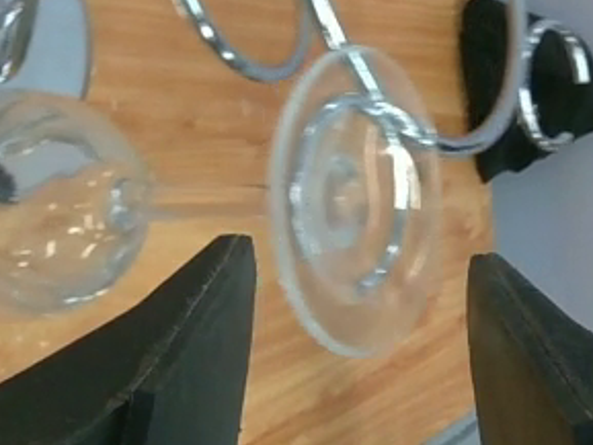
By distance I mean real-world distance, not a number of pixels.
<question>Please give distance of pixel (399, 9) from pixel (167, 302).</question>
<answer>about 61.9 centimetres</answer>
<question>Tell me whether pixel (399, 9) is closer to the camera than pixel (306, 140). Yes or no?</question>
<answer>no</answer>
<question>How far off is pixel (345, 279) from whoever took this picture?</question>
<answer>about 19.4 centimetres</answer>
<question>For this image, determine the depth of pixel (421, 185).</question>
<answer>about 21.8 centimetres</answer>
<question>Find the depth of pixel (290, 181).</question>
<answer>about 18.1 centimetres</answer>
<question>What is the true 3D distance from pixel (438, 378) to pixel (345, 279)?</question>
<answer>about 57.4 centimetres</answer>
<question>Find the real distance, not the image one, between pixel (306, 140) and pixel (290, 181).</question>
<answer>about 1.0 centimetres</answer>
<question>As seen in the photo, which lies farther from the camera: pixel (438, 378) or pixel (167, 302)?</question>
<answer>pixel (438, 378)</answer>
